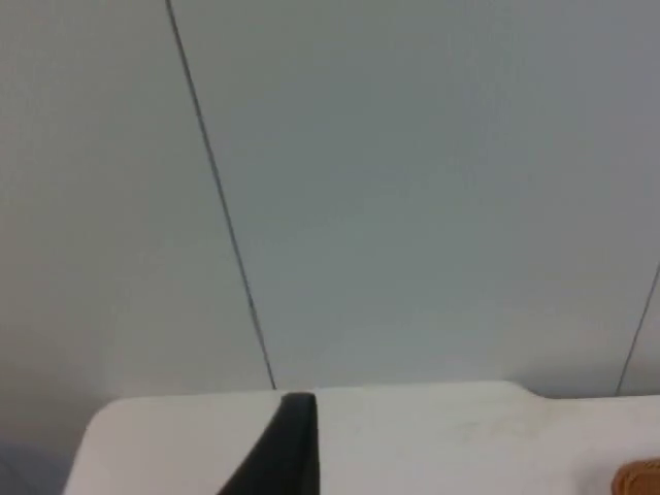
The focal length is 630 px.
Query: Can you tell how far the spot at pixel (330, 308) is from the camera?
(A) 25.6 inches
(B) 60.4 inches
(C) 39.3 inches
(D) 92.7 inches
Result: (A) 25.6 inches
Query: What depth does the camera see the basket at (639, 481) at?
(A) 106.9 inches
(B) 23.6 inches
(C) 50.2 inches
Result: (B) 23.6 inches
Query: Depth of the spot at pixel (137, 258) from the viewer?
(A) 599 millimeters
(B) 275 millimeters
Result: (A) 599 millimeters
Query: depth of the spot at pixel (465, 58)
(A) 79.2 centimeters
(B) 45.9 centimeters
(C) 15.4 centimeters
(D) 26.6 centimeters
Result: (B) 45.9 centimeters
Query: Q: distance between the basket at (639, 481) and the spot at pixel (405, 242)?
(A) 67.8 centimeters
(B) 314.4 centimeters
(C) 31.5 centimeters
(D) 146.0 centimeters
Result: (C) 31.5 centimeters
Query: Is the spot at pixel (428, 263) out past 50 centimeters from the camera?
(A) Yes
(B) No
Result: (A) Yes
